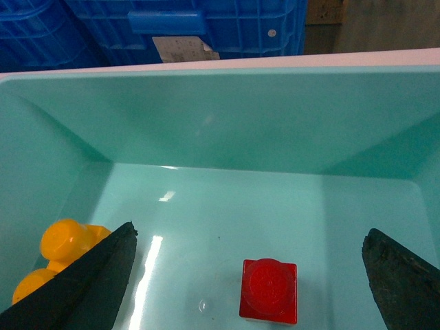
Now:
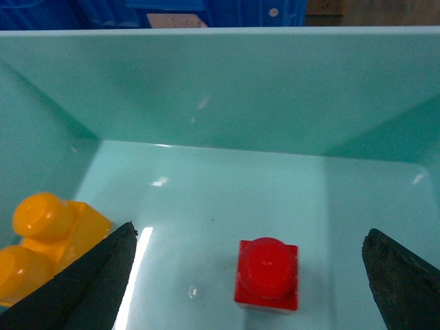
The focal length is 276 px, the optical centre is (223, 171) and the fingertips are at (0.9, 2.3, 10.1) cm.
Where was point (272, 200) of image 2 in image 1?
[273, 218]
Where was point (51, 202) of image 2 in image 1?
[74, 227]
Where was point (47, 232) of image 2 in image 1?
[71, 255]
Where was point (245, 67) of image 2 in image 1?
[242, 101]
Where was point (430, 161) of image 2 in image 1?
[422, 178]
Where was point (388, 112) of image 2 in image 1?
[381, 135]
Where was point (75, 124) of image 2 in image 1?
[89, 150]
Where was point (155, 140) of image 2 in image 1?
[162, 162]
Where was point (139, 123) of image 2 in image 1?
[147, 147]
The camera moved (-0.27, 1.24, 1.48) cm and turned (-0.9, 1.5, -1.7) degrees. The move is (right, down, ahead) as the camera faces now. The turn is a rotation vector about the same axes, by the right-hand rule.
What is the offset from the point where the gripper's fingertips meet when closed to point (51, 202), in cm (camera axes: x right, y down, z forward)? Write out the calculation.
Same point in image 1: (74, 227)
Lens distortion: small
Corrected for the turn = (74, 227) rotated by (0.9, -1.5, 1.7) degrees = (63, 219)
Parallax in y = 219 - 202 = 17 px
Pixels from centre = 219 - 171 = 48 px
Depth = (focal length × move down - pixels from centre × move ahead) / parallax = (276 × 1.24 - 48 × 1.48) / 17 = (342.24 - 71.04) / 17 = 271.2 / 17 = 16.0 cm
Right of the camera = (x - centre x) × depth / focal length = (51 - 223) × 16.0 / 276 = -10.0 cm
Down from the camera = (y - centre y) × depth / focal length = (202 - 171) × 16.0 / 276 = 1.8 cm
Offset = (right, down, depth) - fingertips = (-10.0, 1.8, 16.0) - (0.9, 2.3, 10.1) = (-10.9, -0.5, 5.9) cm
Would closing now pinch that exact spot? no
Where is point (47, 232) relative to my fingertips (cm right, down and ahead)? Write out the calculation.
Same point in image 1: (71, 255)
Lens distortion: small
Corrected for the turn = (71, 255) rotated by (0.9, -1.5, 1.7) degrees = (60, 247)
Parallax in y = 247 - 232 = 15 px
Pixels from centre = 247 - 171 = 76 px
Depth = (focal length × move down - pixels from centre × move ahead) / parallax = (276 × 1.24 - 76 × 1.48) / 15 = (342.24 - 112.48) / 15 = 229.76 / 15 = 15.3 cm
Right of the camera = (x - centre x) × depth / focal length = (47 - 223) × 15.3 / 276 = -9.8 cm
Down from the camera = (y - centre y) × depth / focal length = (232 - 171) × 15.3 / 276 = 3.4 cm
Offset = (right, down, depth) - fingertips = (-9.8, 3.4, 15.3) - (0.9, 2.3, 10.1) = (-10.7, 1.1, 5.2) cm
Would closing now pinch that exact spot? no
